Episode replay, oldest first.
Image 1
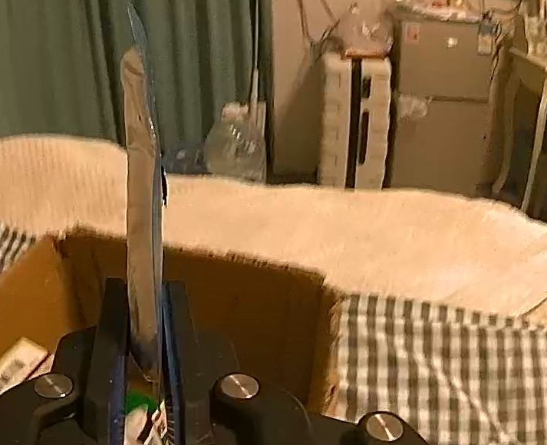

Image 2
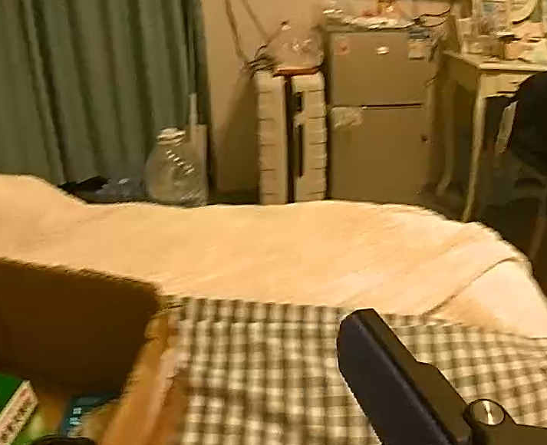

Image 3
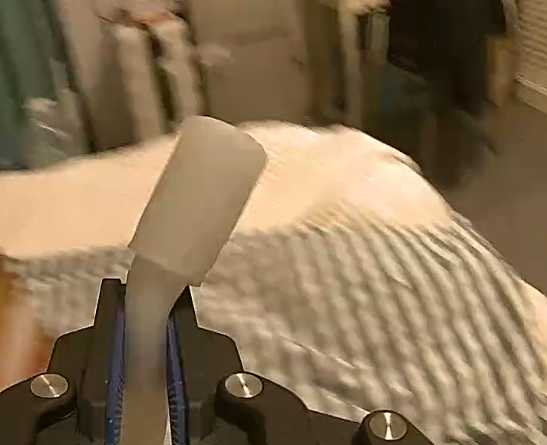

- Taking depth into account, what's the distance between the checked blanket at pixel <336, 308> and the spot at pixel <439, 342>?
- 10.0 cm
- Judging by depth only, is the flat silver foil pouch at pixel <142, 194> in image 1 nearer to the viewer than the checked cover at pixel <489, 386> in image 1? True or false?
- true
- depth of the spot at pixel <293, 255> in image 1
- 57.3 cm
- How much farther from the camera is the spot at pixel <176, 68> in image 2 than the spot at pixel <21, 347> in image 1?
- 190.9 cm
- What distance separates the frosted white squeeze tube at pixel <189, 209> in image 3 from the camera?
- 10.7 cm
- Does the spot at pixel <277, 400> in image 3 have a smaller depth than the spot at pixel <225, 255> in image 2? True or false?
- true
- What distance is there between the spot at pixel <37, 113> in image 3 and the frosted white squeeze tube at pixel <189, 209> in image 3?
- 175.6 cm
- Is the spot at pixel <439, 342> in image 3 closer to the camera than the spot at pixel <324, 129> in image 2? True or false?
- true
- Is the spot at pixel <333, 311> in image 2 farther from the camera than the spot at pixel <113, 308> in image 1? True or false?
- true
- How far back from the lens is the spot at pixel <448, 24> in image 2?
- 200.4 cm
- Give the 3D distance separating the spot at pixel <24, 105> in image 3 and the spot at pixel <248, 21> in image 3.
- 119.1 cm
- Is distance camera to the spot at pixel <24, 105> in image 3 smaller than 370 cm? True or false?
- true
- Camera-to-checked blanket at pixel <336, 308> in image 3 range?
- 42.2 cm
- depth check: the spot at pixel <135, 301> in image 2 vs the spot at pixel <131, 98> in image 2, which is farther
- the spot at pixel <131, 98> in image 2
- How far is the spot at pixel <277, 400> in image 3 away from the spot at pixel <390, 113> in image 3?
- 233.1 cm
